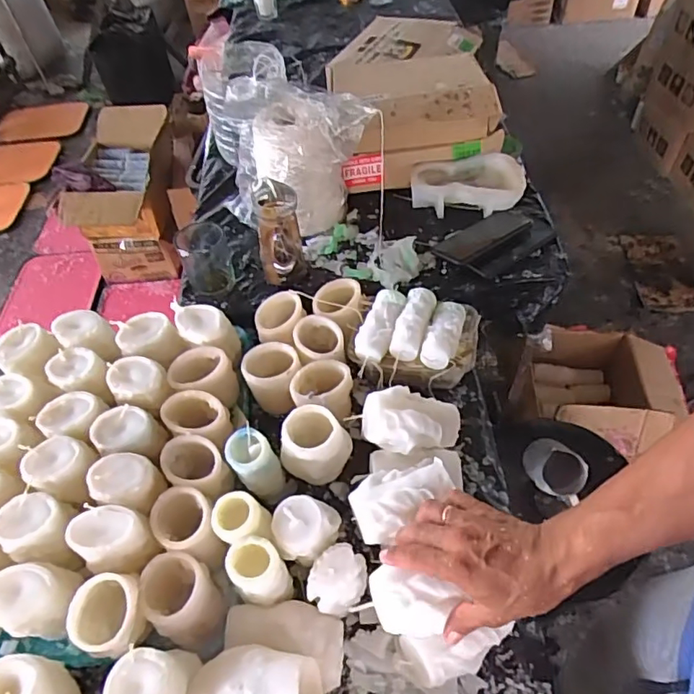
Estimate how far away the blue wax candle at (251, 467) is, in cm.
63.7
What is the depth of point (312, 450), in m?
0.60
